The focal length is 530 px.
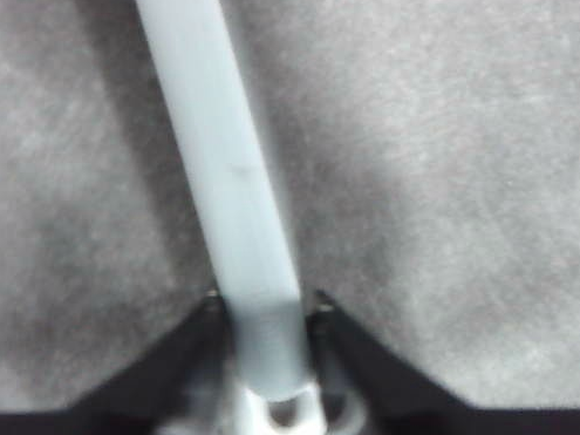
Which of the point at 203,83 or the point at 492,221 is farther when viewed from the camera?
the point at 492,221

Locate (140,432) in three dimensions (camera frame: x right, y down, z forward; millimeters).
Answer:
(-20, 28, 70)

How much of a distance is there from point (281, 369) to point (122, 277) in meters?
0.047

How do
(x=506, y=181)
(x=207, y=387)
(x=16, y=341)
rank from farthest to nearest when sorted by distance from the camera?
(x=506, y=181) > (x=16, y=341) > (x=207, y=387)

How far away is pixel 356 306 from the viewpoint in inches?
5.57

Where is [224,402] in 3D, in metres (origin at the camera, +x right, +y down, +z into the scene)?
(-0.017, 0.047, 0.135)

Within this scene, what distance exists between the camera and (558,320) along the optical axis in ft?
0.490

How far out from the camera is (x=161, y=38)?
0.379 ft

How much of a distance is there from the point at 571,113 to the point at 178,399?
13.3 centimetres

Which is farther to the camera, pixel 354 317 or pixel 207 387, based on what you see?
pixel 354 317

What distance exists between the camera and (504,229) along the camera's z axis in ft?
0.488

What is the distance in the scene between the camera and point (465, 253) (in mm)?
147

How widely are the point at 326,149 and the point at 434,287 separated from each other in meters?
0.047

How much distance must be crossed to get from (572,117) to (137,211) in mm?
124

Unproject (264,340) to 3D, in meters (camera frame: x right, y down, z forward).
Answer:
(-0.006, 0.027, 0.119)

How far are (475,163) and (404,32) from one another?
4.1cm

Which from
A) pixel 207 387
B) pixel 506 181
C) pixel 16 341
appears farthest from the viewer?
pixel 506 181

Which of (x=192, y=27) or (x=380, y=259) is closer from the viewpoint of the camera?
(x=192, y=27)

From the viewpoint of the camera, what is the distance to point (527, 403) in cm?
14.6

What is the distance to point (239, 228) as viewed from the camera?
117 mm

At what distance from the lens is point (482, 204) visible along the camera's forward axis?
149mm

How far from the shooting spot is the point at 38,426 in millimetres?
55

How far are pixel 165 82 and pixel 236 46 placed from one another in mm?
31
